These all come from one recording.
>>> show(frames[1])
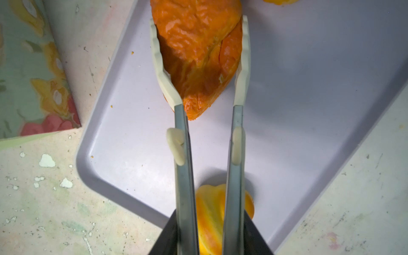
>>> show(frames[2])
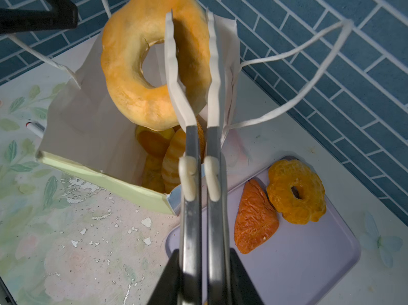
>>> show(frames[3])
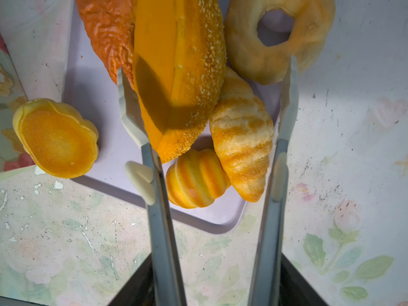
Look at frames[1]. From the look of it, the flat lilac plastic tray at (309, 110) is 16.2 centimeters from the camera.
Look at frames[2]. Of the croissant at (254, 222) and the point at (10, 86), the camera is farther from the point at (10, 86).
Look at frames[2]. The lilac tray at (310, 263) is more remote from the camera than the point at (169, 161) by 8.8 centimeters.
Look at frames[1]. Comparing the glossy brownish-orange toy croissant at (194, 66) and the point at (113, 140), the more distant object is the point at (113, 140).
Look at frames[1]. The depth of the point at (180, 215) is 6.5 centimeters.
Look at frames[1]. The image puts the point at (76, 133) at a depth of 17.7 centimeters.
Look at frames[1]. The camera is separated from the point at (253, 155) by 17.3 centimeters.
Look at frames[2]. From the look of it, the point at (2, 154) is 37.9 centimeters from the camera.
